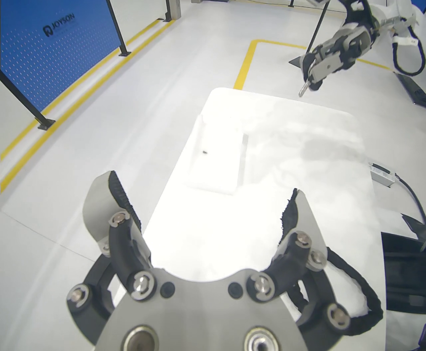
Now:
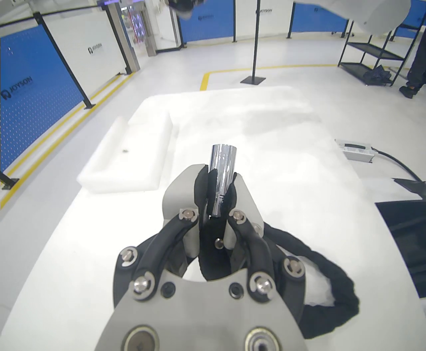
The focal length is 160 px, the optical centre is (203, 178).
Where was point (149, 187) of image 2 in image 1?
[226, 190]
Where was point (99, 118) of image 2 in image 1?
[136, 70]
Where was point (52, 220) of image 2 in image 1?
[92, 169]
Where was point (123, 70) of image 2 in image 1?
[163, 16]
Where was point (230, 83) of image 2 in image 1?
[278, 61]
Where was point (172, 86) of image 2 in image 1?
[215, 49]
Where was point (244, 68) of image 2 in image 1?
[296, 44]
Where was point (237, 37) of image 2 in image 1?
[295, 2]
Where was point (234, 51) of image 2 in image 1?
[288, 19]
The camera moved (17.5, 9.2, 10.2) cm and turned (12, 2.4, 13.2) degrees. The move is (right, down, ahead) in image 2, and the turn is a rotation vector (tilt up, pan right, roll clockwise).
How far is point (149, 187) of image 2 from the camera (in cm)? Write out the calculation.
In image 1: (226, 190)
Lens distortion: small
With the camera's turn undone = (226, 190) rotated by (-12, -2.4, -13.2) degrees = (226, 219)
Shift in x = 226 - 149 = 77 px
Pixels from centre = 226 - 203 = 23 px
Depth = (focal length · move right - pixels from centre · move ahead) / shift = (160 · 17.5 - 23 · 10.2) / 77 = (2800 - 234.6) / 77 = 2565.4 / 77 = 33.3 cm
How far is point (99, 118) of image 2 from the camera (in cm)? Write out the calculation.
In image 1: (136, 70)
Lens distortion: small
With the camera's turn undone = (136, 70) rotated by (-12, -2.4, -13.2) degrees = (117, 128)
Shift in x = 117 - 99 = 18 px
Pixels from centre = 117 - 203 = -86 px
Depth = (focal length · move right - pixels from centre · move ahead) / shift = (160 · 17.5 - (-86) · 10.2) / 18 = (2800 - (-877.2)) / 18 = 3677.2 / 18 = 204.3 cm
